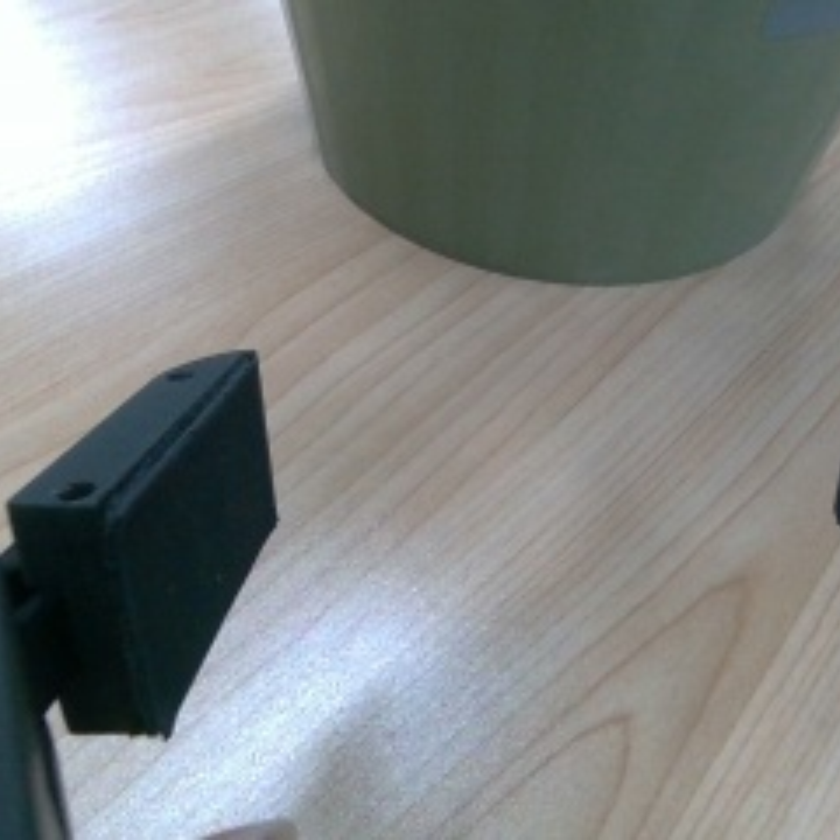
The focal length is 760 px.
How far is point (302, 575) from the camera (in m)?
0.152
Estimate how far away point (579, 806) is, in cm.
13.1
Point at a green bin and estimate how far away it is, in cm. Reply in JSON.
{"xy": [579, 141], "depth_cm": 17.2}
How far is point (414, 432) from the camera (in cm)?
17.6
